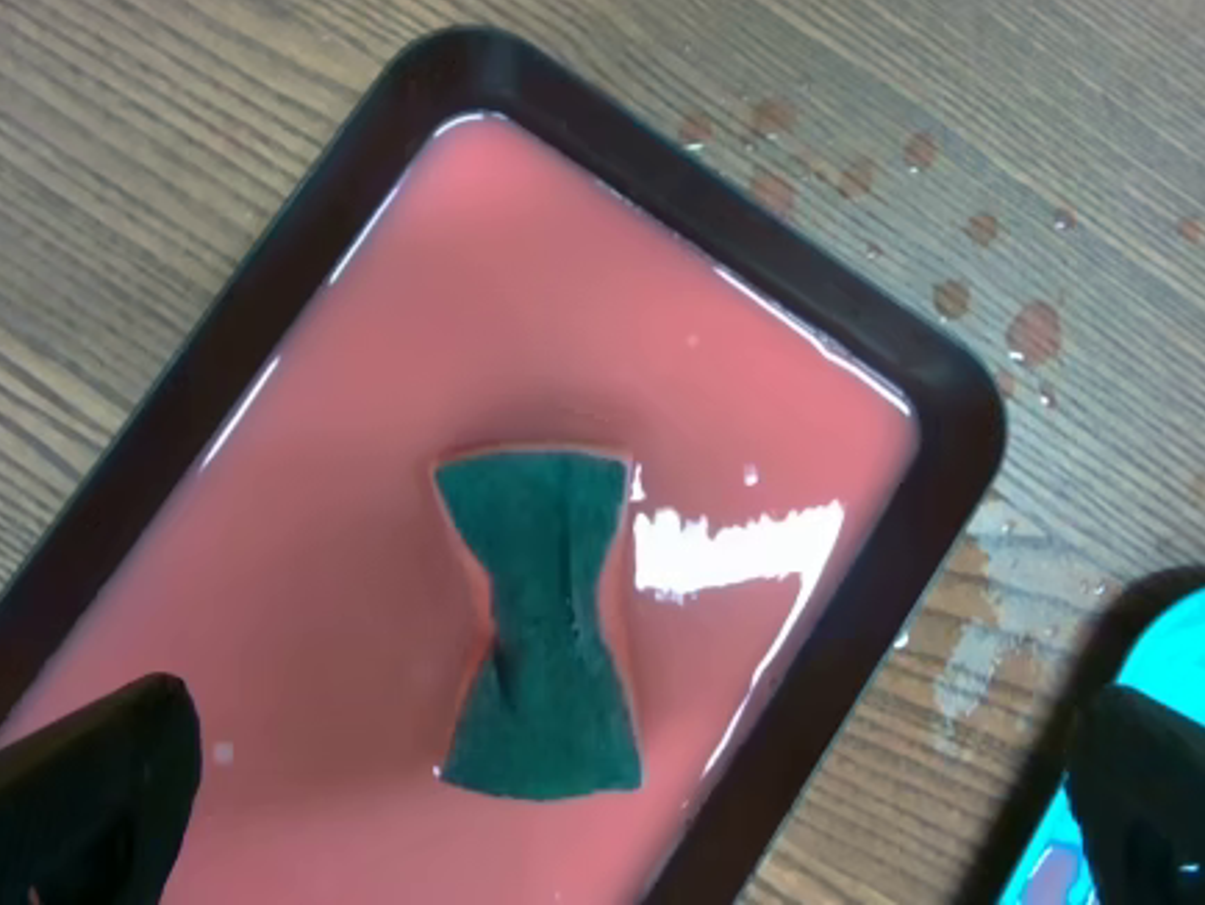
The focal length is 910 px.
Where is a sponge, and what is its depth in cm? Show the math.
Position in the image: (542, 620)
Edge pixels: (535, 450), (541, 797)
Apparent size = sqrt((541 - 535)^2 + (797 - 450)^2) = 347 px
Physical size: about 8.8 cm
Distance from the camera = focal length * physical size / apparent size = 910 * 8.8 / 347 = 23.1 cm
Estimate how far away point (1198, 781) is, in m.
0.075
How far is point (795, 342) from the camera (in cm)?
26.9
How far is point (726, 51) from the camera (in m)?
0.280
